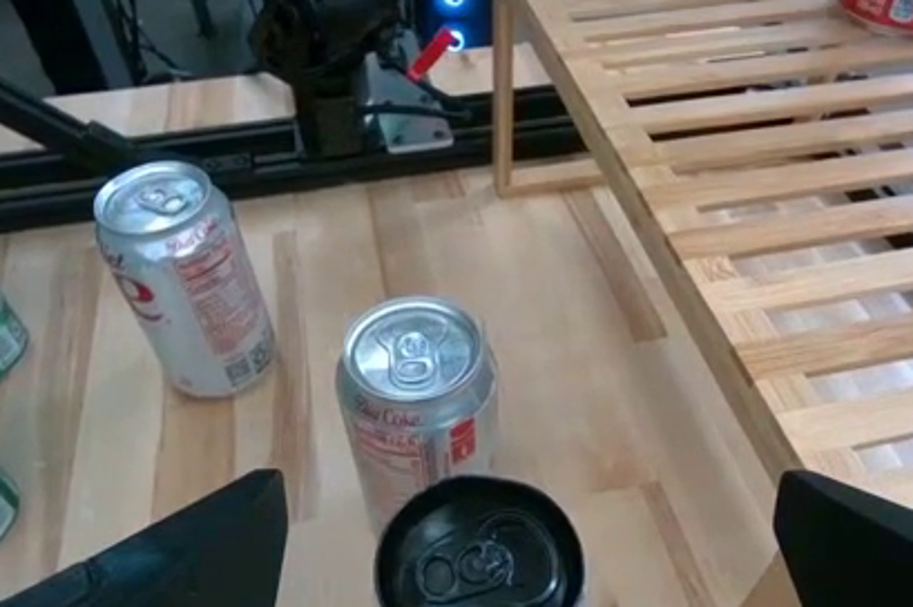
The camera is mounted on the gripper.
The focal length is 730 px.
> To drag the silver can at (166, 226) away from the black-topped can at (478, 576), should I pull it rightward in the picture?
No
> Where would the silver can at (166, 226) land, top or bottom, once the image is given a quarter-turn counterclockwise?
Bottom
